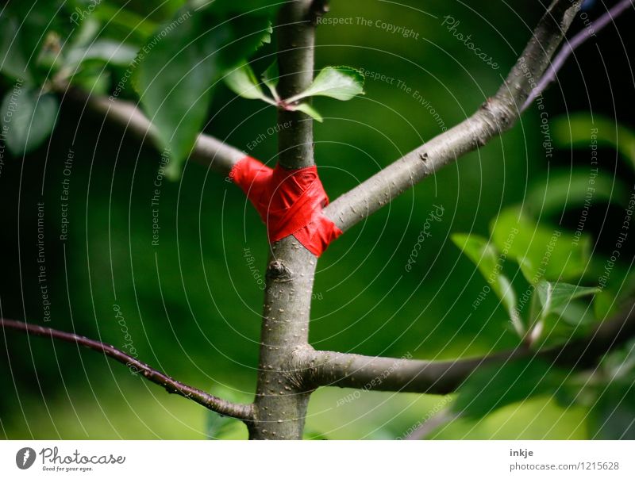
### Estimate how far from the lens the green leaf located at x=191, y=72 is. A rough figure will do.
38 cm

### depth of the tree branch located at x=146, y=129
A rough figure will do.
58 cm

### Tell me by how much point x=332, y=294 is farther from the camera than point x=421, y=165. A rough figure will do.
23 cm

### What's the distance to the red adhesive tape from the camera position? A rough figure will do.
50 cm

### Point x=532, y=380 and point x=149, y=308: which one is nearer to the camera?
point x=532, y=380

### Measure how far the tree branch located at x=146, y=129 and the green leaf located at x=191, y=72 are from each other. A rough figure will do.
21 cm

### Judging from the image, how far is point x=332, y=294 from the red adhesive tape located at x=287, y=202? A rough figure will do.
27 cm

